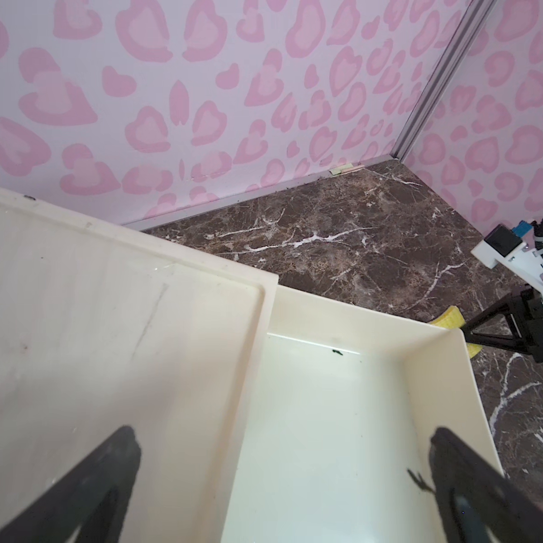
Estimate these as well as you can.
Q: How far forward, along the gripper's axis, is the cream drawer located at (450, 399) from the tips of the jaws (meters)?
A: 0.093 meters.
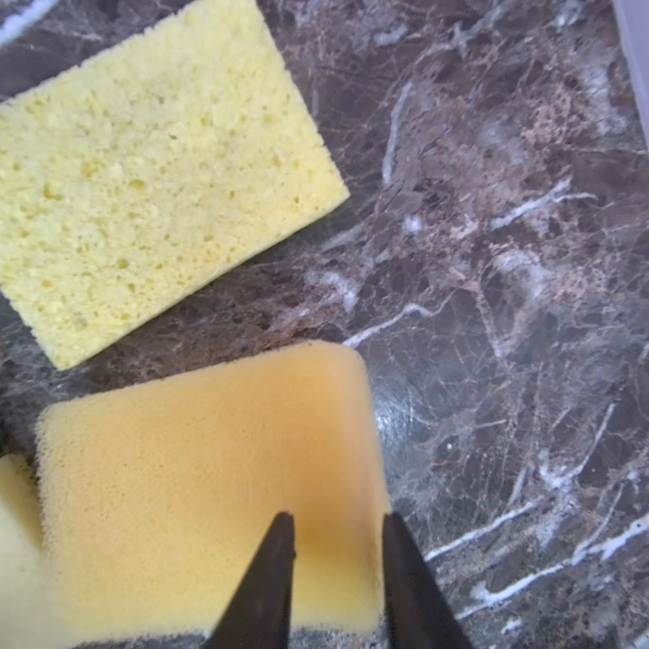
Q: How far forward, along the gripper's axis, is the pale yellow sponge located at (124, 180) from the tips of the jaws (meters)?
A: 0.072 meters.
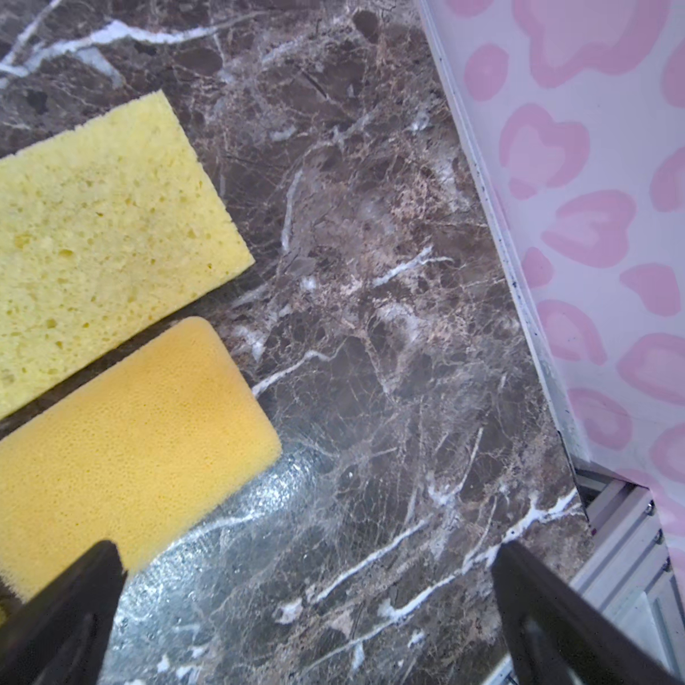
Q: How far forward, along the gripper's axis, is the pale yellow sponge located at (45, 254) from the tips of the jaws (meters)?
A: 0.087 meters.
